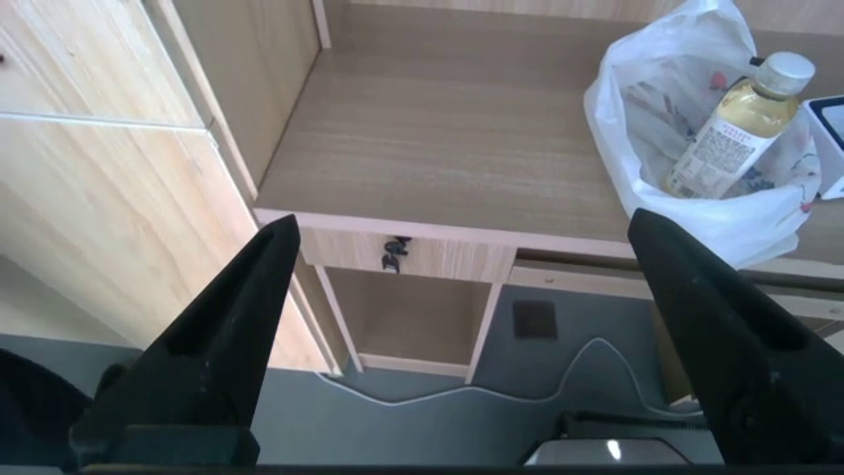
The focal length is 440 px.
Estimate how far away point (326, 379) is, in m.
1.099
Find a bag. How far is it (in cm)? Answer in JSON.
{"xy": [673, 66], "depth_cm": 59.0}
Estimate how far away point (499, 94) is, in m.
0.627
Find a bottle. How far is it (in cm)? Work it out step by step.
Location: (754, 112)
Edges: (715, 109), (766, 147)
Apparent span = √((766 - 715)² + (147 - 109)²) = 64 px
Physical span ≈ 5.9 cm
Depth = focal length · physical span / apparent span = 440 · 5.9 / 64 = 40.6 cm
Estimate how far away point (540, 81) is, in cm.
64.6
